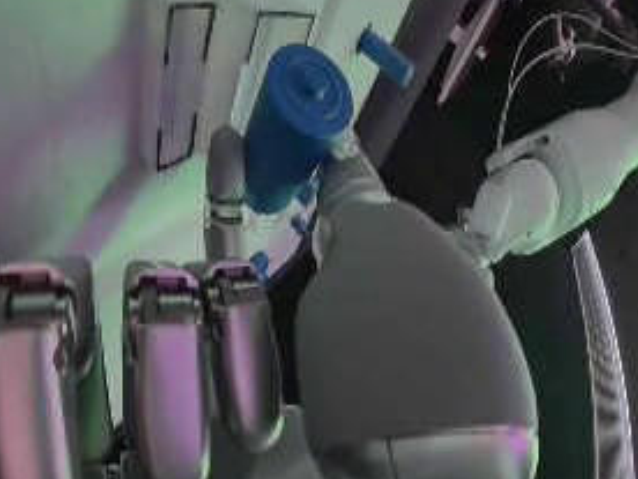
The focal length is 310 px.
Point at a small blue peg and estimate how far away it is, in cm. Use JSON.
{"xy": [387, 56], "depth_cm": 19.7}
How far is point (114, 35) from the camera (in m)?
0.083
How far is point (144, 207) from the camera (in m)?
0.141
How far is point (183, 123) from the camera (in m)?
0.115
